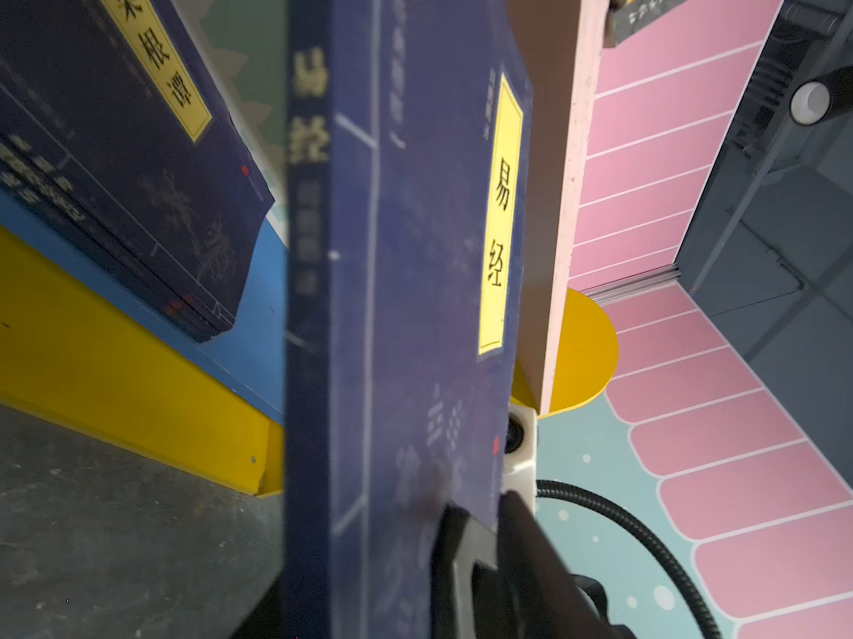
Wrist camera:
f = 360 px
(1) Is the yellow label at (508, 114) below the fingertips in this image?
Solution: no
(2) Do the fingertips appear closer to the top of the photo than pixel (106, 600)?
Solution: yes
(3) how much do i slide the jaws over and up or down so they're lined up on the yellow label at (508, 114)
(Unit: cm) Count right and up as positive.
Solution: [+3, +9]
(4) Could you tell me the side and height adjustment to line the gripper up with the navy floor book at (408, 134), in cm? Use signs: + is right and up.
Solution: [+0, +9]
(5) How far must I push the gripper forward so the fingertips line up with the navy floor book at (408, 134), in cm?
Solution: 1
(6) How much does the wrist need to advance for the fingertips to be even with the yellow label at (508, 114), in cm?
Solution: 7
